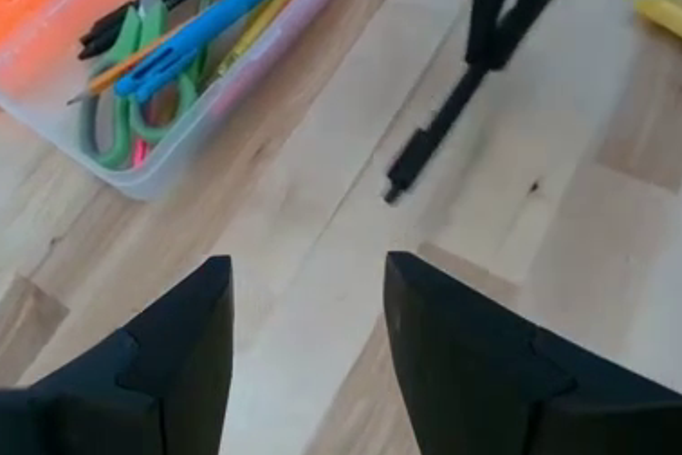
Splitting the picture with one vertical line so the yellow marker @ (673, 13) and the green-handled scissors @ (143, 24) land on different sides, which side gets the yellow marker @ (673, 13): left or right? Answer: Right
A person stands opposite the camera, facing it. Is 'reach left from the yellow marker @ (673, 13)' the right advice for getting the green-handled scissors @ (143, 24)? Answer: No
